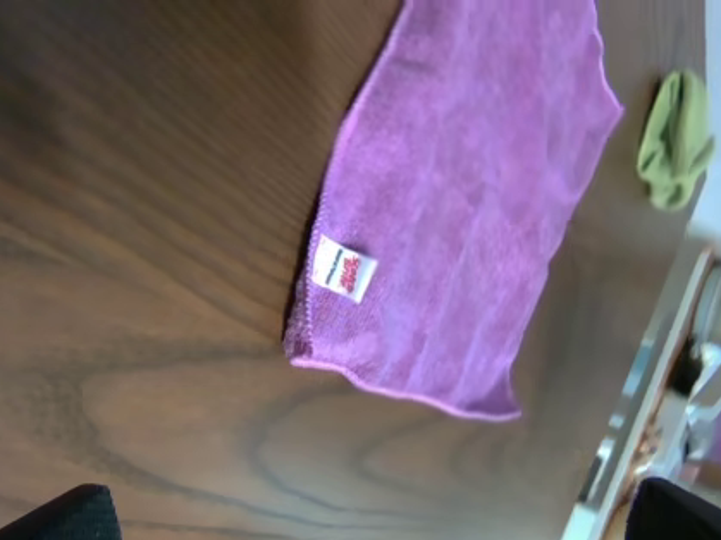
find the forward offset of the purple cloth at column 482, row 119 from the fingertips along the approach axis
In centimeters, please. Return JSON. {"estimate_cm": 26.7}
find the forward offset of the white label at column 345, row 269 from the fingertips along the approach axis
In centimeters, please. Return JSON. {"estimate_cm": 17.0}
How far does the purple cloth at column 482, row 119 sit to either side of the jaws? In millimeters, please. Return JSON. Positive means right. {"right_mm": 70}
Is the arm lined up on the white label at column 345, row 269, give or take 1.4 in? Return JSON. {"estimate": true}
